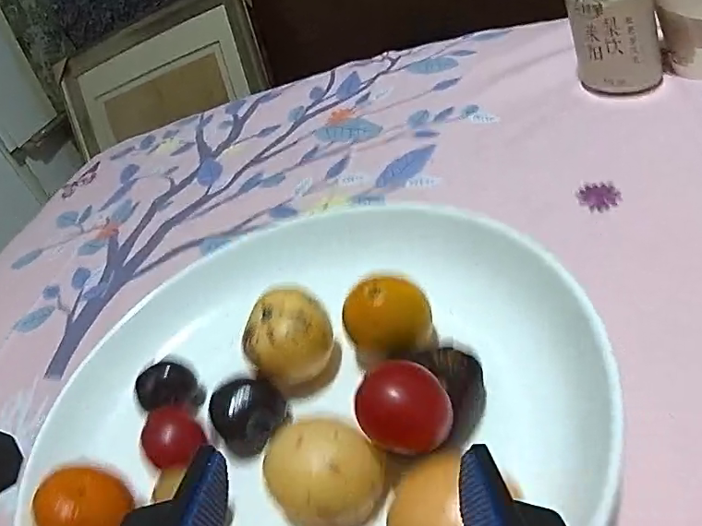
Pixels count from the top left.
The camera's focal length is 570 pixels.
If the paper cup were pushed straight toward the yellow fruit at pixel (324, 473), which way would it move from the camera's view, left or right? -> left
Treating the image as a 2D array with row 0 at the bottom, is the yellow fruit at pixel (324, 473) in a lower-numbered row than the paper cup? -> yes
Suppose the yellow fruit at pixel (324, 473) is to be moved into the paper cup's column of the photo. Is the needed shift toward the right? -> yes
